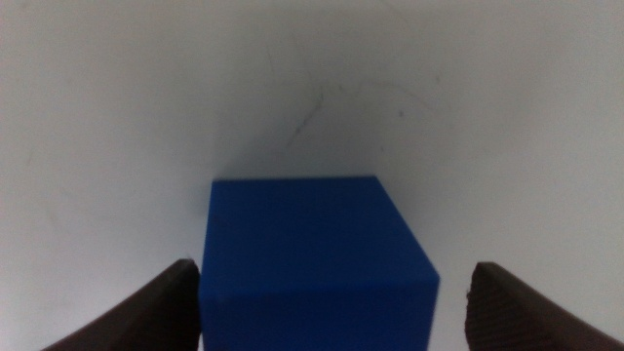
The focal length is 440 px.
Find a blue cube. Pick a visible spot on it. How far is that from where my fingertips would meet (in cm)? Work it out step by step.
Where the fingertips would meet: at (336, 292), depth: about 11.9 cm
Blue cube: at (319, 282), depth: about 9.7 cm
Ahead = object depth - fingertip depth = 9.7 - 11.9 = -2.2 cm
Right of the fingertips: about -0.5 cm
Down from the fingertips: about -0.8 cm
Straight-line distance = sqrt(ahead^2 + right^2 + down^2) = sqrt((-2.2)^2 + (-0.5)^2 + (-0.8)^2) = 2.4 cm
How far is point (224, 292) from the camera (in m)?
0.091
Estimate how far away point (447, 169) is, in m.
0.151
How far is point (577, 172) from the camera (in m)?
0.160
